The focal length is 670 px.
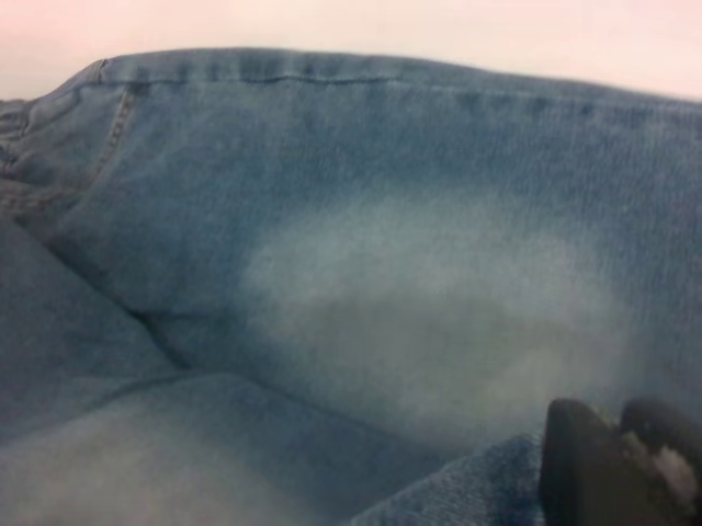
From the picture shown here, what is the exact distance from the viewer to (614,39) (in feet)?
1.024

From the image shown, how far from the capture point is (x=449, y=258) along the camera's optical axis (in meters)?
0.304

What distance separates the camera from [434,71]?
13.51 inches

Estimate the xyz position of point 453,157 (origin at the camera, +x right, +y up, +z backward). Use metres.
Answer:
(0.052, 0.054, -0.322)

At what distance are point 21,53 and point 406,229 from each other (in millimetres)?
351

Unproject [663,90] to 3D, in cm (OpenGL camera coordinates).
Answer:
(13.9, 7.8, -29.4)

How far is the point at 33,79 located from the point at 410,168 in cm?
30.7

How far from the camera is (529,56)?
12.86 inches

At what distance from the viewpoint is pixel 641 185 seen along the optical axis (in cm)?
28.2

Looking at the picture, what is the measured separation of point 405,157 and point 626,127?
10.1 centimetres

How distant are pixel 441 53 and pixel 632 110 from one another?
102mm

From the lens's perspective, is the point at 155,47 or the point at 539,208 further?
the point at 155,47

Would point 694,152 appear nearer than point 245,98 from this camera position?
Yes

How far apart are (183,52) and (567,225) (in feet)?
0.869

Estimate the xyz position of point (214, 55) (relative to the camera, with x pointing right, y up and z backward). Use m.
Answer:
(-0.080, 0.131, -0.410)

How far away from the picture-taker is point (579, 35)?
320 millimetres

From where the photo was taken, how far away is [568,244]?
0.285m

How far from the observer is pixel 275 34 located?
0.399 metres

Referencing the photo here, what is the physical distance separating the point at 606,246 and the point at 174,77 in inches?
10.97

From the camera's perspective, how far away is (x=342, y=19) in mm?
383

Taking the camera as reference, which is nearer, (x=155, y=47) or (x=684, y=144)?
(x=684, y=144)
